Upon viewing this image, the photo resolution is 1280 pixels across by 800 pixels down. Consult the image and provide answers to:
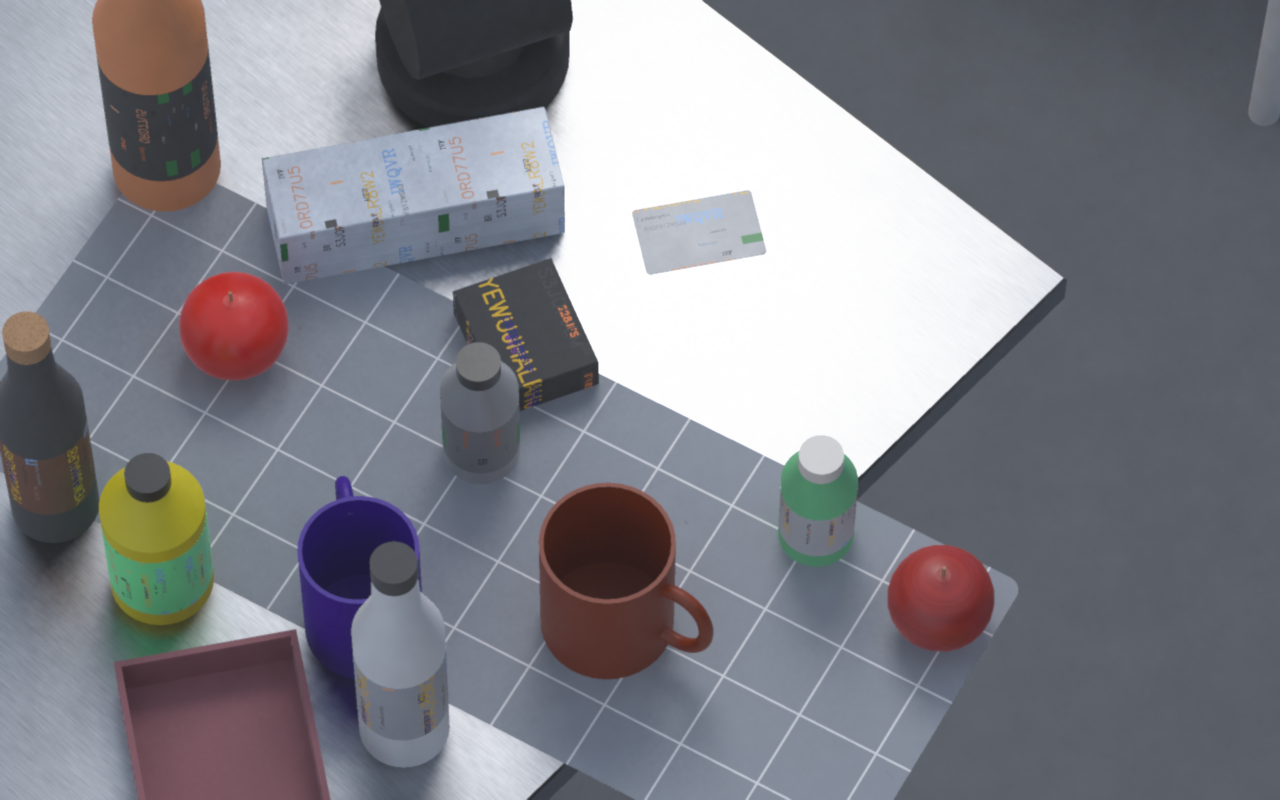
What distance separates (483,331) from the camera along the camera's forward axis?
3.885 m

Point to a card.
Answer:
(699, 232)

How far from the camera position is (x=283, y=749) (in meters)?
3.759

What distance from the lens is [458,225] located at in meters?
3.921

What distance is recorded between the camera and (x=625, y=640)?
3744 millimetres

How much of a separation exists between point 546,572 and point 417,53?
0.415 m

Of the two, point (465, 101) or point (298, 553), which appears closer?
point (298, 553)

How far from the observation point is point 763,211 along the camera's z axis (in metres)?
3.972

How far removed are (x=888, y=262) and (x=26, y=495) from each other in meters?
0.624

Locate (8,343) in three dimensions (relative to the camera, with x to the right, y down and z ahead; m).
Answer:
(-0.405, -0.036, 3.647)

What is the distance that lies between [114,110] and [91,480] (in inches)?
10.26

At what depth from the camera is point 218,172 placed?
3.978 metres

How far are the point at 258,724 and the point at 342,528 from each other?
0.142 meters

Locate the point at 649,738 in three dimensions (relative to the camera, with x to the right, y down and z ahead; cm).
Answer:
(0.6, 22.4, 376.8)

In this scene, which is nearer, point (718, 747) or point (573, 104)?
point (718, 747)

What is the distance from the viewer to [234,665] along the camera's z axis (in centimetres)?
378.4

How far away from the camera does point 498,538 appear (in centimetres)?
384.2
